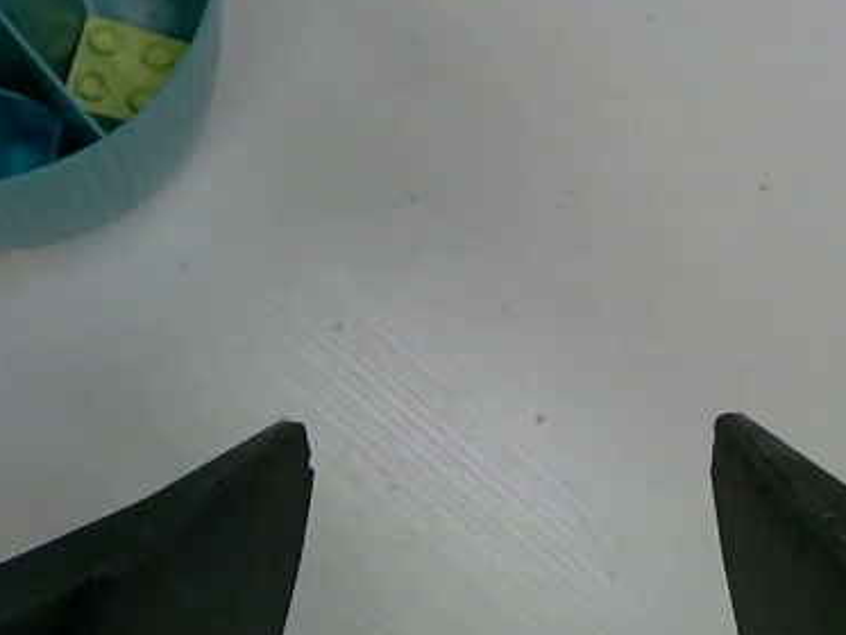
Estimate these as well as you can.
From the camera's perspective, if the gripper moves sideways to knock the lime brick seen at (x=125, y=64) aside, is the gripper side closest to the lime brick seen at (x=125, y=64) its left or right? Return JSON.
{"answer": "left"}
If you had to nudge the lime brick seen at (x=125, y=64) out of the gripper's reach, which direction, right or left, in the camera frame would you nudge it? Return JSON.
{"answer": "left"}
